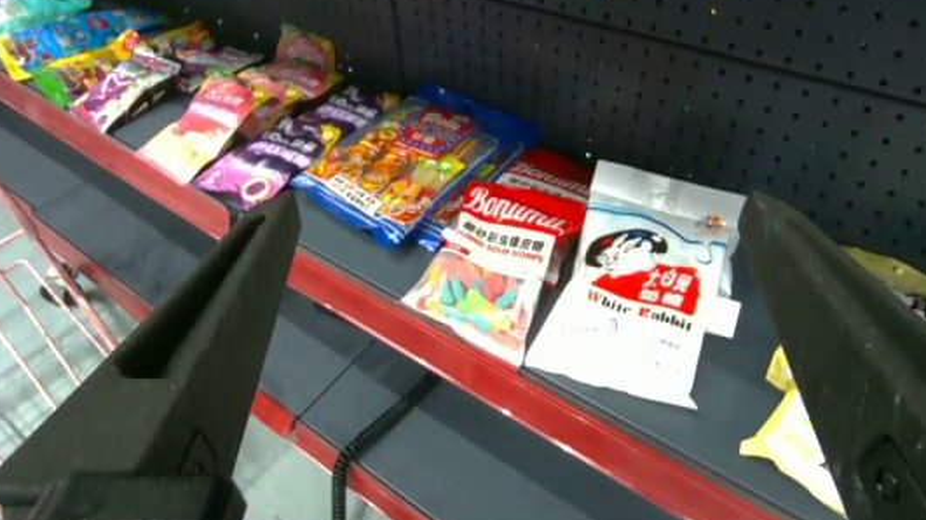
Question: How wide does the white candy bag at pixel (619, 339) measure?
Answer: 13.0cm

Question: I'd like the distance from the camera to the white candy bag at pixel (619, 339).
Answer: 48.7cm

